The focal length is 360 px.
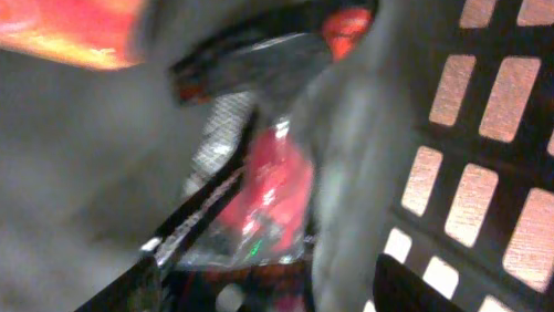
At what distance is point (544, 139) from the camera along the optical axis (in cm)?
9.9

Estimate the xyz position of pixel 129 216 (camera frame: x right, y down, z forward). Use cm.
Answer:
(-6.1, 2.5, 14.8)

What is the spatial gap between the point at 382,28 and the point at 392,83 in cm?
2.4

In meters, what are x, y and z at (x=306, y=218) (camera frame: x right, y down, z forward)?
(0.013, 0.028, 0.164)

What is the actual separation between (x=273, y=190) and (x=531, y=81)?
0.096 m

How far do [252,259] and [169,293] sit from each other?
0.036 metres

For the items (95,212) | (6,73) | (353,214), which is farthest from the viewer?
(353,214)

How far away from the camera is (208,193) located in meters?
0.147

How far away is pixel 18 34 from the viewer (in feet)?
0.331

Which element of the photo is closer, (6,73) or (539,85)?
(539,85)

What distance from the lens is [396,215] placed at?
5.96 inches

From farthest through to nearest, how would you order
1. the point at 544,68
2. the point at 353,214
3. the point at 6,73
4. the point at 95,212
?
1. the point at 353,214
2. the point at 95,212
3. the point at 6,73
4. the point at 544,68

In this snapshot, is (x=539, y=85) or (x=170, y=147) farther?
(x=170, y=147)

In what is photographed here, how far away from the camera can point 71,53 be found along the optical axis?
0.111m

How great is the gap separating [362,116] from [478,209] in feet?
0.201

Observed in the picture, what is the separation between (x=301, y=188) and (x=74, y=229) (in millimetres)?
95

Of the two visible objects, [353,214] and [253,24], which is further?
[353,214]

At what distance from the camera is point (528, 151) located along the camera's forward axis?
103 millimetres

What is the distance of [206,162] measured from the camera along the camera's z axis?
0.488ft

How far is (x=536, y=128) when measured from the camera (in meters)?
0.101

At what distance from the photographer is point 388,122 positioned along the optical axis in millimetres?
156

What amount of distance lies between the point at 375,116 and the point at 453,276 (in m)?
0.070

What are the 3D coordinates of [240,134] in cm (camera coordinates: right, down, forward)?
(-1.5, -0.9, 14.8)
